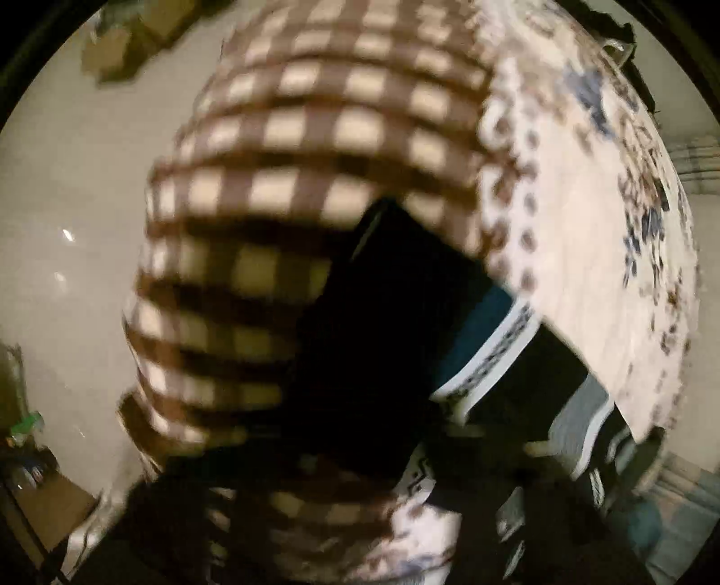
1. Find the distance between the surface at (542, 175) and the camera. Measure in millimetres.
Looks like 82 millimetres.
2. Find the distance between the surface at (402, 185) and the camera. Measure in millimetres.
Looks like 71 millimetres.
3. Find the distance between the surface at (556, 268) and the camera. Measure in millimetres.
Looks like 88 millimetres.
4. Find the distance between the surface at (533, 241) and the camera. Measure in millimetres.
Looks like 83 millimetres.
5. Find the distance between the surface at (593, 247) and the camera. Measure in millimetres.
Looks like 94 millimetres.
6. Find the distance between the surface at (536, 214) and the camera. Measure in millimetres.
Looks like 82 millimetres.
